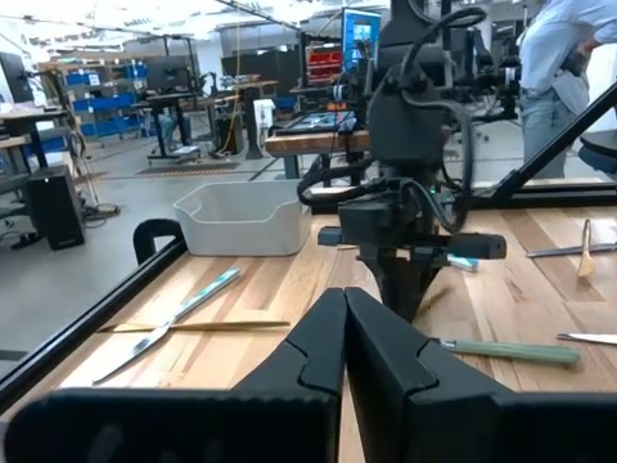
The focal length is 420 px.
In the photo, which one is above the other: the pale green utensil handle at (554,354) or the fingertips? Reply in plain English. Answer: The fingertips appear above the pale green utensil handle at (554,354) in the photo.
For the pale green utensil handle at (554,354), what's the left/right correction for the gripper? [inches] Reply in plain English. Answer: 7.5 inches right, approximately.
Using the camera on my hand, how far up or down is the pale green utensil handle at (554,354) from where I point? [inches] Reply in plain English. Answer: 6.0 inches down.
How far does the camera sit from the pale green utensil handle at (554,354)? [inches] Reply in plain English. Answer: It's about 13.4 inches away.
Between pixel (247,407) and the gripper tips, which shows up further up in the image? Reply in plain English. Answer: The gripper tips are further up in the image.
